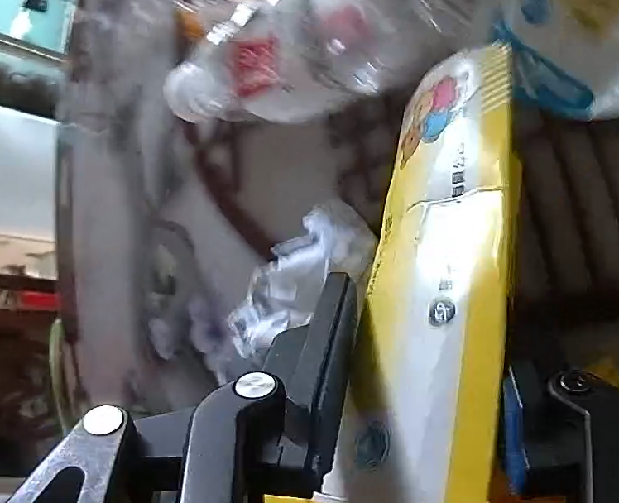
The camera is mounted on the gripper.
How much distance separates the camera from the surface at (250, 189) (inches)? 10.5 inches
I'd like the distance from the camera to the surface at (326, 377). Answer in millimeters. 94 millimeters
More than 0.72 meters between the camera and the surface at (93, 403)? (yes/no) No
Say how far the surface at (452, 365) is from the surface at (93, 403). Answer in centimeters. 39.8 centimeters
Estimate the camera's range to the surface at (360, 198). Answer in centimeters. 21.8 centimeters
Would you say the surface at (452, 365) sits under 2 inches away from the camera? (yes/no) No
